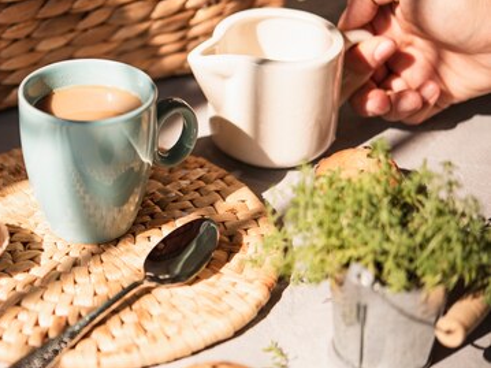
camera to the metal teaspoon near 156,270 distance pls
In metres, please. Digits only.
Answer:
0.810
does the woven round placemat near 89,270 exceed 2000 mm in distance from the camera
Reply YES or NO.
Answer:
NO.
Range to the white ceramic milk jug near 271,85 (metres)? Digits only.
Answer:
0.878
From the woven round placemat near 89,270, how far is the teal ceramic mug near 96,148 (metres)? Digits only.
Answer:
0.070
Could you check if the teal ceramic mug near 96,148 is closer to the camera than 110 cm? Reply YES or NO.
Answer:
YES.
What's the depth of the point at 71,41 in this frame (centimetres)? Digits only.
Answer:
97.5
